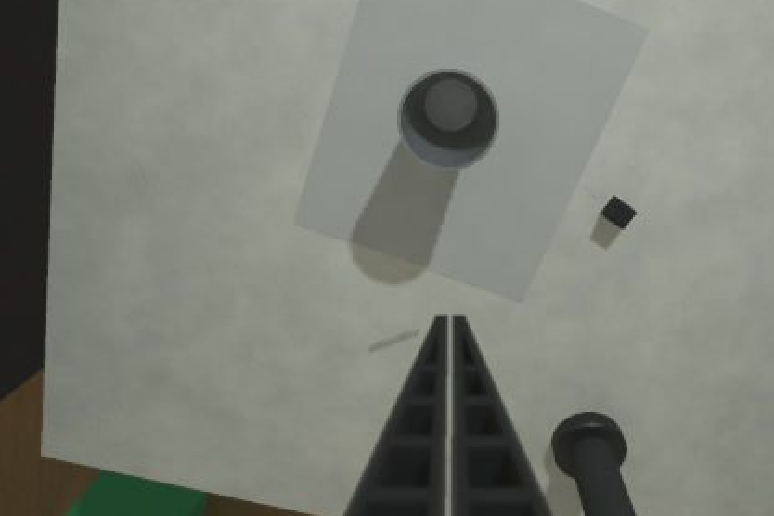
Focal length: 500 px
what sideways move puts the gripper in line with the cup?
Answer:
Looks like 0.4 cm left.
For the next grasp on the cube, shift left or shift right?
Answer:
Right for the cube.
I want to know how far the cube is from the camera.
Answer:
Maybe 51.9 cm.
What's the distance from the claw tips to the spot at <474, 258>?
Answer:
Looks like 44.0 cm.
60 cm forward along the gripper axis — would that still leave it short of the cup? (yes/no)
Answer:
no
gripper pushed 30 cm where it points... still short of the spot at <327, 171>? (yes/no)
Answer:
yes
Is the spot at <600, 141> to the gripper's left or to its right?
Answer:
The spot at <600, 141>? right.
